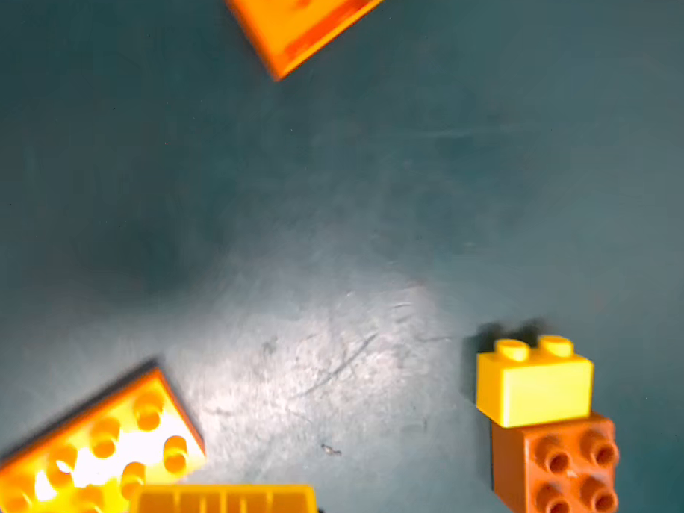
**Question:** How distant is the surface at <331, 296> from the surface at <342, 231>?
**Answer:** 2 cm

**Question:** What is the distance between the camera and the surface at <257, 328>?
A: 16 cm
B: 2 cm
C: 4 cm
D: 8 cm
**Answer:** A

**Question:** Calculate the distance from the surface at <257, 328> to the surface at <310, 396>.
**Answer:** 3 cm

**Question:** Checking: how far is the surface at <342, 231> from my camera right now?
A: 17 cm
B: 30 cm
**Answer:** A

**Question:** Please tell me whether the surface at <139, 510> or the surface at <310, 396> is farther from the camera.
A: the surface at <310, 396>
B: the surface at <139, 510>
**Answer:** A

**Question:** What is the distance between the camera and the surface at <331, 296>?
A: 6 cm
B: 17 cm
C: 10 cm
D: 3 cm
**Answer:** B

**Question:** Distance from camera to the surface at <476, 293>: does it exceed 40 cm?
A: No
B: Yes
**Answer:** A

